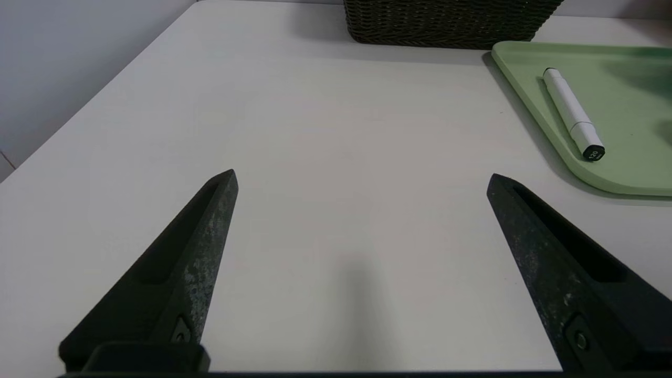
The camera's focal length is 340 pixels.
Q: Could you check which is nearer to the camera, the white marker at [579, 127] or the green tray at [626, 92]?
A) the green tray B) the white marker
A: B
